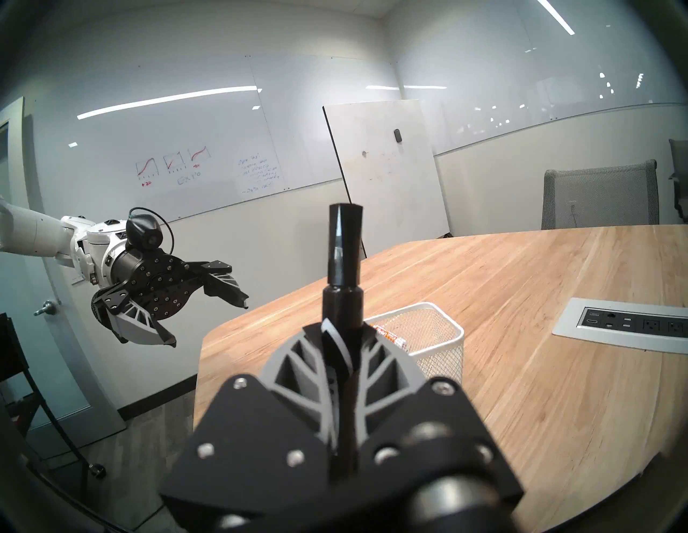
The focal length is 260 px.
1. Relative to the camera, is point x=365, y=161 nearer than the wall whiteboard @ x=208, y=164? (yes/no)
No.
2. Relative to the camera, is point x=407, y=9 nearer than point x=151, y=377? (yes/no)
No.
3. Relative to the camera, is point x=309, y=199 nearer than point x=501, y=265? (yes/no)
No.
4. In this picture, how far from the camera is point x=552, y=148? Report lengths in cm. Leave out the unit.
191
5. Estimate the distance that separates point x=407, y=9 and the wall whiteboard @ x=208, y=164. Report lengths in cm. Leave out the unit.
273
